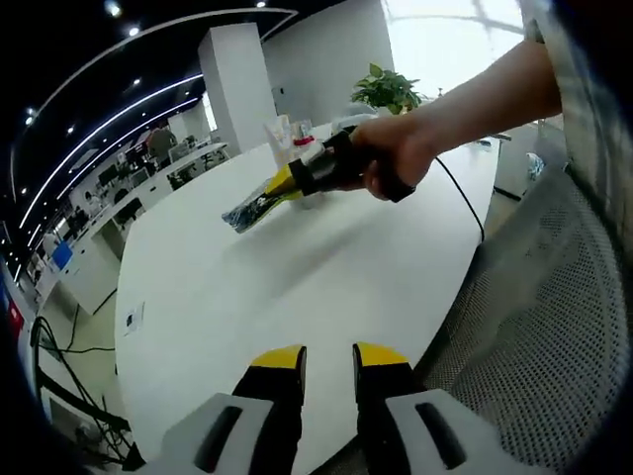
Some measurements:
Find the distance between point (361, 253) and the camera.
Approximately 28.5 centimetres.
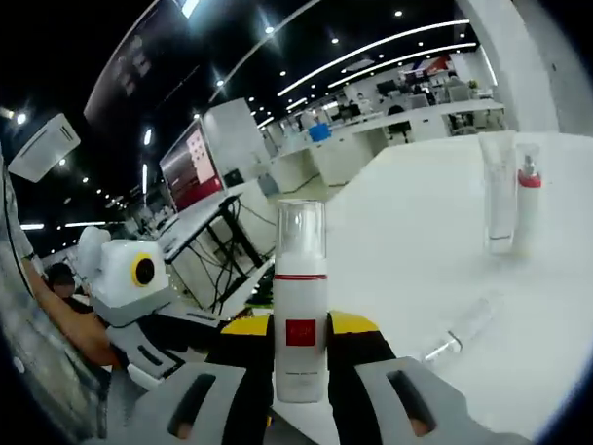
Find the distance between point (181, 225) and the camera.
Approximately 53.3 centimetres.
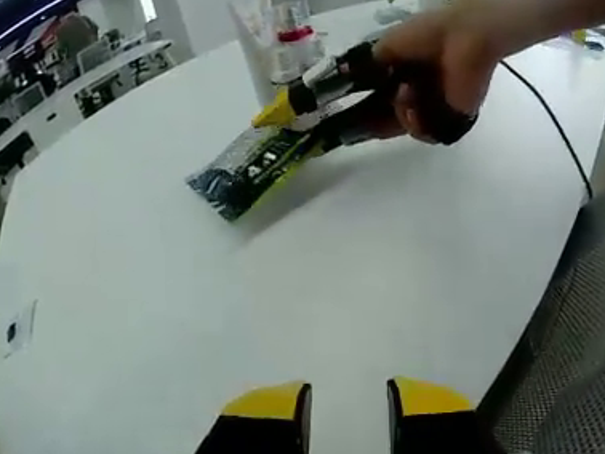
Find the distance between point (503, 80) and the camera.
Approximately 43.9 centimetres.
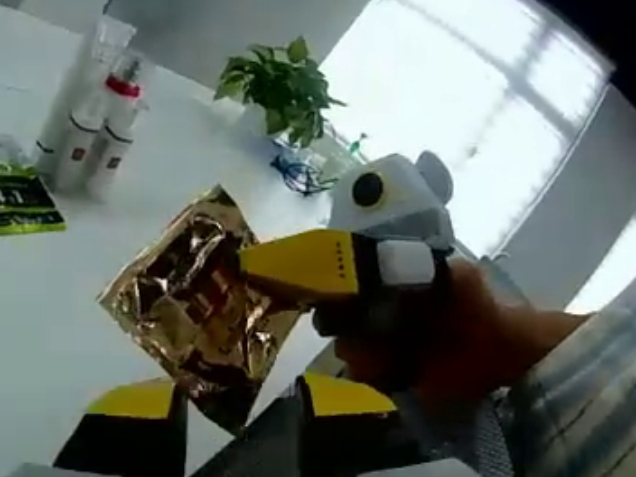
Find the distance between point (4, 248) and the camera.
Approximately 22.3 centimetres.
